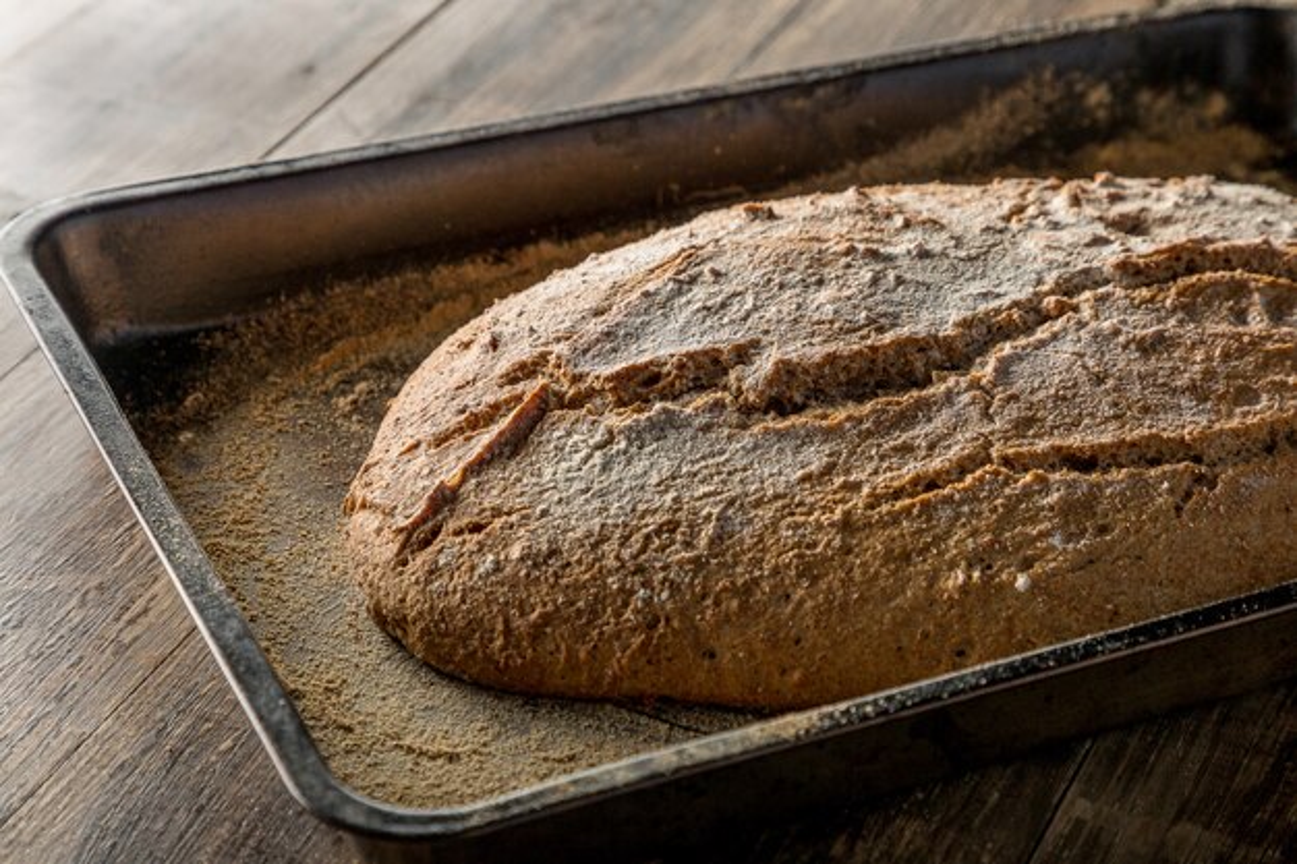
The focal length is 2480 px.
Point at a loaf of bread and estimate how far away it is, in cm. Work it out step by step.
Position in the image: (844, 442)
Edge pixels: (355, 541), (1291, 359)
Span in the image = √((1291 − 355)² + (541 − 359)²) = 954 px
True span ≈ 23.0 cm
Distance from the camera = focal length × true span ÷ span in the image = 2480 × 23.0 ÷ 954 = 59.8 cm
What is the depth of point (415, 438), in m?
0.619
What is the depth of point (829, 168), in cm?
75.8
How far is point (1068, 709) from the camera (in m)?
0.552
